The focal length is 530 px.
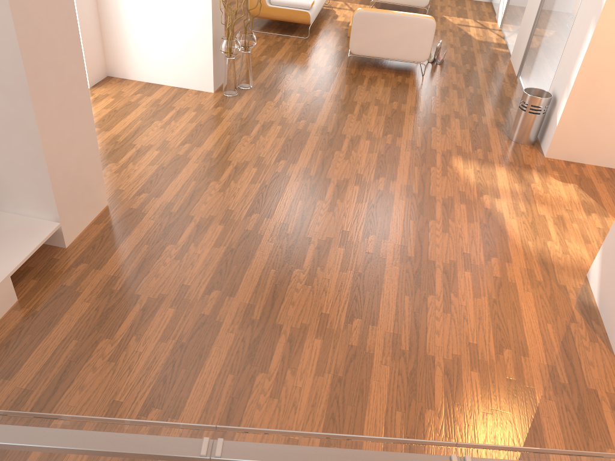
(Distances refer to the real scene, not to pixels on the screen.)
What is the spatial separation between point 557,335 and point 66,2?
3163mm

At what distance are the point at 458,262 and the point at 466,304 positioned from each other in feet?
1.29

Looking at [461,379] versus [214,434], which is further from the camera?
[461,379]

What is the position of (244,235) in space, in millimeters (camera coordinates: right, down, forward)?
(-404, 29, 3431)

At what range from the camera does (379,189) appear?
403 centimetres

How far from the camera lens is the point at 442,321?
2.94 m

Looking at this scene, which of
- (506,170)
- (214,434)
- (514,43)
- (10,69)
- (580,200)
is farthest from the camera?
(514,43)

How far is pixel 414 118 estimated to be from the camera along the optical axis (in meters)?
5.16

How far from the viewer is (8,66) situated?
8.37 ft

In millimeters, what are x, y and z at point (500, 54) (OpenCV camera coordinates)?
(2581, -2356, 7119)

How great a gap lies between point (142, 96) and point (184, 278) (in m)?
2.67

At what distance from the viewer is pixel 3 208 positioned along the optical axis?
3.10 m

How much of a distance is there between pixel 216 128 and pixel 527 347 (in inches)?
121

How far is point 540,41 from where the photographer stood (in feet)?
18.7

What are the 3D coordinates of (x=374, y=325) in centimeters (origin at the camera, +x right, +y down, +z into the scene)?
(36, 51, 287)

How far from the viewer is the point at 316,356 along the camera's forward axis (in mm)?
2670

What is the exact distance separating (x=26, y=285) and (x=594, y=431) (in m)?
2.95

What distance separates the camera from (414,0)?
8.18 metres

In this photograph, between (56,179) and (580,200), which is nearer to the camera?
(56,179)

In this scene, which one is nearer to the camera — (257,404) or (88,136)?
(257,404)

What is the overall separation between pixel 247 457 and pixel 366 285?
182cm

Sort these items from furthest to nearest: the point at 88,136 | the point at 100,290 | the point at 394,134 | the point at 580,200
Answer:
the point at 394,134 > the point at 580,200 > the point at 88,136 > the point at 100,290

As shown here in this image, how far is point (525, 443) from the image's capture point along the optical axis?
2.37 meters
